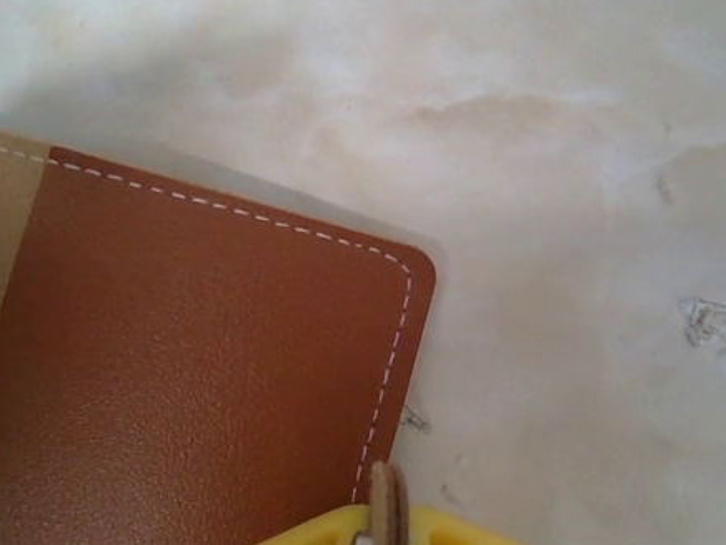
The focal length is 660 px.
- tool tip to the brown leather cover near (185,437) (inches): 1.3
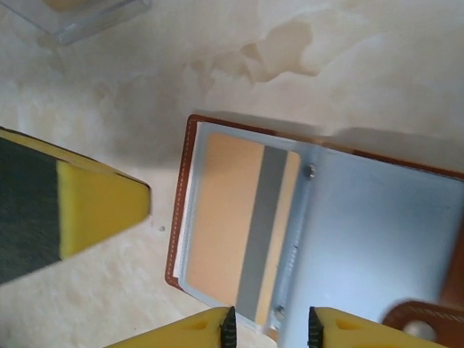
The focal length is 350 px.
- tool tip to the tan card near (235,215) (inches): 3.4
